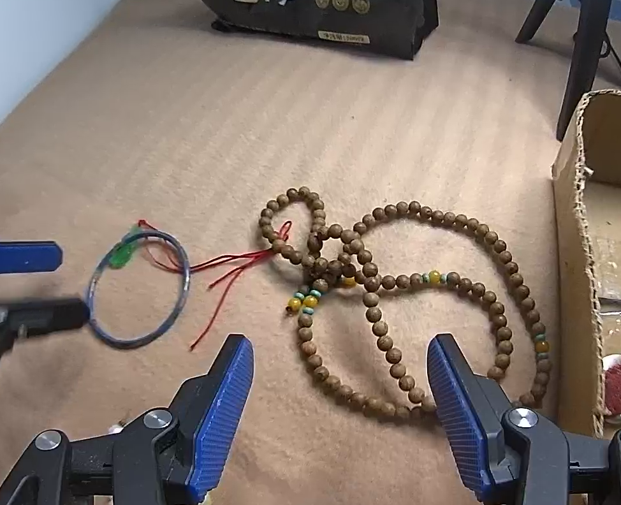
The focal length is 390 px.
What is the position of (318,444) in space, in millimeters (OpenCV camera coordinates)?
(2, 80, 150)

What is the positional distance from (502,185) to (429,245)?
0.195ft

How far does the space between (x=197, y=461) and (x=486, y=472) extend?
0.058 metres

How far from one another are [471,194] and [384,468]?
0.146 meters

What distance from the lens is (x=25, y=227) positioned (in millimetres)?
259

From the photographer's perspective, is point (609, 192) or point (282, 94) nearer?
point (609, 192)

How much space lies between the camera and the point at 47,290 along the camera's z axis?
0.725 ft

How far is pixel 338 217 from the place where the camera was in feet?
0.679

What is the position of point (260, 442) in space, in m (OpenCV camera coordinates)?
(-0.023, 0.082, 0.155)

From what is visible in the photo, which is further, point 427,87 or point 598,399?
point 427,87

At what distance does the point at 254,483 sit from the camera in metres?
0.145

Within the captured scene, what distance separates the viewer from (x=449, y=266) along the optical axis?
181 mm

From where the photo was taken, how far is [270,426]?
0.158m

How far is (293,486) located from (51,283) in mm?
199

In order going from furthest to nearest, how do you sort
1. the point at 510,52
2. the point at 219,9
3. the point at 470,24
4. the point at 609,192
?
the point at 219,9
the point at 470,24
the point at 510,52
the point at 609,192

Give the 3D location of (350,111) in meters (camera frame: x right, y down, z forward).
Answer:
(0.026, -0.094, 0.251)

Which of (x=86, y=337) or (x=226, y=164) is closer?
(x=86, y=337)

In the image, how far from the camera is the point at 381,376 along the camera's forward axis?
6.32 inches

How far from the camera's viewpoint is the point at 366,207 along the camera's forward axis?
8.15 inches

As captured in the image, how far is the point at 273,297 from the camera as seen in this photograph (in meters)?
0.190

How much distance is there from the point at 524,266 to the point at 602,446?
123 millimetres

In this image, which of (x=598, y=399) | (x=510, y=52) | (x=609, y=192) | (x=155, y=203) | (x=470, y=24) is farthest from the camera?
(x=470, y=24)
